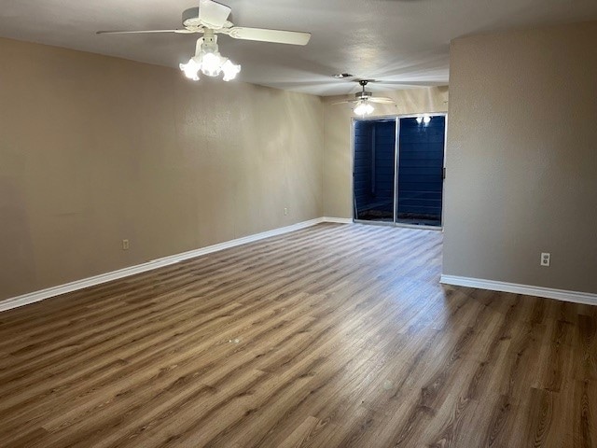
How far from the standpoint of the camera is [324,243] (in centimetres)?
668

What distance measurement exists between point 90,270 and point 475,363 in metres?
3.91

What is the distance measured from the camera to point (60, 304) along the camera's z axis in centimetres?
407

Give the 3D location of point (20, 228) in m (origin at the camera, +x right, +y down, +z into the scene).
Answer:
(-2.64, 0.04, 4.07)

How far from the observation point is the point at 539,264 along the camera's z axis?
13.3 ft

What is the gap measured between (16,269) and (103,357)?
175cm

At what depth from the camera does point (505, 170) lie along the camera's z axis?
13.4 ft

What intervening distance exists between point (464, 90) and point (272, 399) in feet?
11.1

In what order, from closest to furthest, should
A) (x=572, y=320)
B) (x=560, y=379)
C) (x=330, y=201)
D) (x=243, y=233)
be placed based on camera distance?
1. (x=560, y=379)
2. (x=572, y=320)
3. (x=243, y=233)
4. (x=330, y=201)

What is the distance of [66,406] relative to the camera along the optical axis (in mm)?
2412

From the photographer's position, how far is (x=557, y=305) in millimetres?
3848

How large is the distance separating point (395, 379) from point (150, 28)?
3378mm

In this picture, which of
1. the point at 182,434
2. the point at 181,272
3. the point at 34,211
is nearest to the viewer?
the point at 182,434

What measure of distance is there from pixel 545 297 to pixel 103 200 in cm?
463

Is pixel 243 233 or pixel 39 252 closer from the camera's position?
pixel 39 252

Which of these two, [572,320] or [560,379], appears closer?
[560,379]

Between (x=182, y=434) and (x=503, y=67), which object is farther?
(x=503, y=67)

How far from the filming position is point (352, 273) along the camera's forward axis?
4.94 meters

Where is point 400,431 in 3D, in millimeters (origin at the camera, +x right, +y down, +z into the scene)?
(511, 1039, 2143)

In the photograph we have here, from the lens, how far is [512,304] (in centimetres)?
387

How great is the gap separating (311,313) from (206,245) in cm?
277

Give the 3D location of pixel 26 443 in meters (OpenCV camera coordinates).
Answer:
(-1.34, 1.08, 2.10)

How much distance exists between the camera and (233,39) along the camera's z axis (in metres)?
3.97
